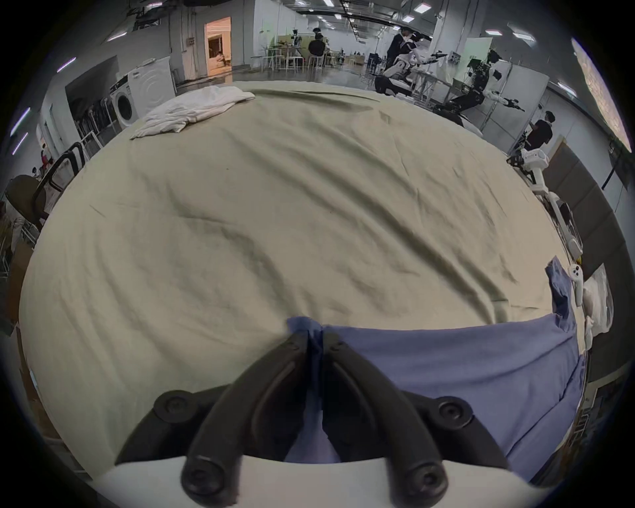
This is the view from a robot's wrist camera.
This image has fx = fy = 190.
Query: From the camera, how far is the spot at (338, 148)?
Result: Around 0.21 m.
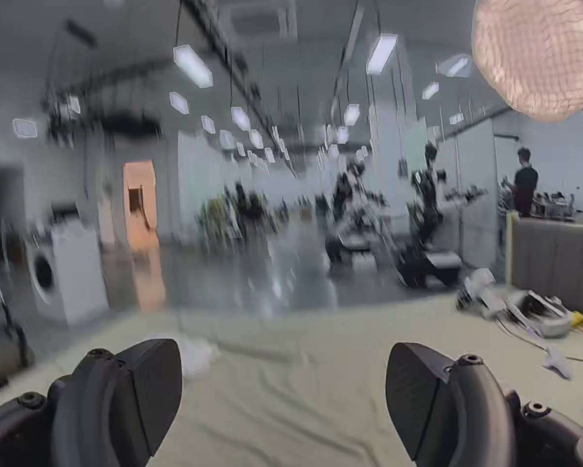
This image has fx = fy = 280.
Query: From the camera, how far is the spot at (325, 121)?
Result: Around 7.42 m.
